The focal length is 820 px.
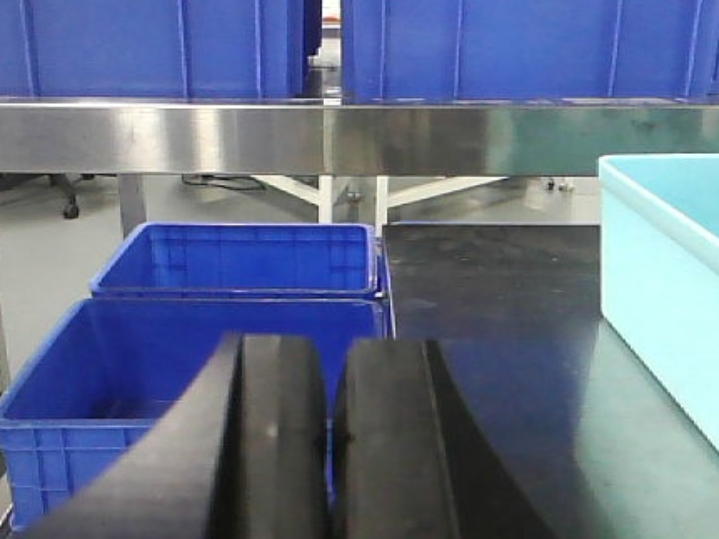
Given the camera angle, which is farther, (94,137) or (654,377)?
(94,137)

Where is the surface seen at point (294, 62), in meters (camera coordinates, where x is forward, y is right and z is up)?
(0.713, -0.057, 0.182)

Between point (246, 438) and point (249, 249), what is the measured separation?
1.33m

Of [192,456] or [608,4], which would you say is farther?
[608,4]

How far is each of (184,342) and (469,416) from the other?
1123 millimetres

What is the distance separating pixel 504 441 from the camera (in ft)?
1.34

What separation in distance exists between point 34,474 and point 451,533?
894 millimetres

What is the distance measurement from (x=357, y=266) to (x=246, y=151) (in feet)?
2.53

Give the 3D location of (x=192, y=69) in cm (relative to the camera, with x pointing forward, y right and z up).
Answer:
(69.9, -14.5, 17.4)

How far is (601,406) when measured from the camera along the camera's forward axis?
439 mm

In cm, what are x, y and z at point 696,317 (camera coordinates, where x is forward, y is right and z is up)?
(40.1, 15.7, -2.2)

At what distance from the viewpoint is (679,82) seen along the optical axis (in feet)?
2.39

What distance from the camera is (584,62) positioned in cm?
72.0

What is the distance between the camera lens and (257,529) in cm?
8.5

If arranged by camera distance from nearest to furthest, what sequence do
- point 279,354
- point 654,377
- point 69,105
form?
point 279,354 → point 654,377 → point 69,105

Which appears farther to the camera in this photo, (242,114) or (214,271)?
(214,271)

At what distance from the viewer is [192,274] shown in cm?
141.3

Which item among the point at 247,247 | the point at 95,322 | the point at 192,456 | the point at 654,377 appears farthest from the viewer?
the point at 247,247

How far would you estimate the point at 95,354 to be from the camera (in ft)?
3.73

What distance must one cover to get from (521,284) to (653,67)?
0.27 m

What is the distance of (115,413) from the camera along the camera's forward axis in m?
1.18

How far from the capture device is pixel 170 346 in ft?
3.88

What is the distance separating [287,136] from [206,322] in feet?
1.87
